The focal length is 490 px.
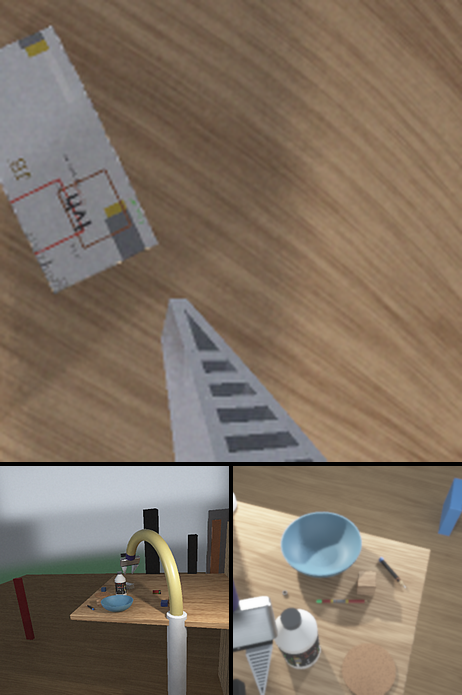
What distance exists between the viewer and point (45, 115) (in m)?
0.176

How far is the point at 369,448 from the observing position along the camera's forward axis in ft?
0.921

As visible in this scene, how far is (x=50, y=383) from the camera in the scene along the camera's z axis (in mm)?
209

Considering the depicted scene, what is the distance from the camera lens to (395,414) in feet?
0.937

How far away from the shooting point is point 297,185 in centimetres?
25.0

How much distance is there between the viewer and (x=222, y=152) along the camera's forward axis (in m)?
0.235

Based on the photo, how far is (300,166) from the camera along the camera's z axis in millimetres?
250
